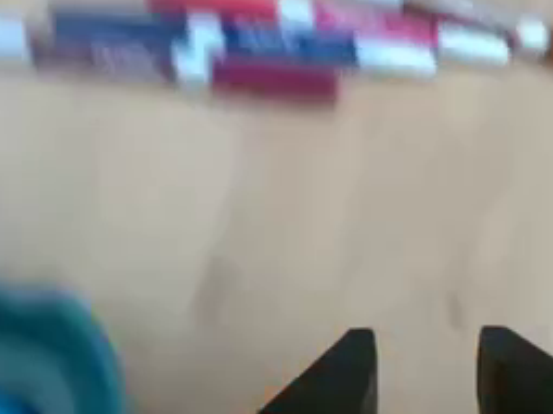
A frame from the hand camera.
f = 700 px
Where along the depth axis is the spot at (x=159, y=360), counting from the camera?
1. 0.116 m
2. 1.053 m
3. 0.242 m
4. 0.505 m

3. 0.242 m

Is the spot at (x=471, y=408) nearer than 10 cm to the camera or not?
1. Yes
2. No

1. Yes

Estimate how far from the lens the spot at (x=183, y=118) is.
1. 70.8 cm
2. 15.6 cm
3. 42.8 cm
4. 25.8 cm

4. 25.8 cm

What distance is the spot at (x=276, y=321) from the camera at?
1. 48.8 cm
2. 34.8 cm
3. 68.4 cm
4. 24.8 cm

4. 24.8 cm

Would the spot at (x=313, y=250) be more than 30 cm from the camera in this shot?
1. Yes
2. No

2. No

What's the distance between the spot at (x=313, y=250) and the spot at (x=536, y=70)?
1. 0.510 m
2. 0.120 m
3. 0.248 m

2. 0.120 m

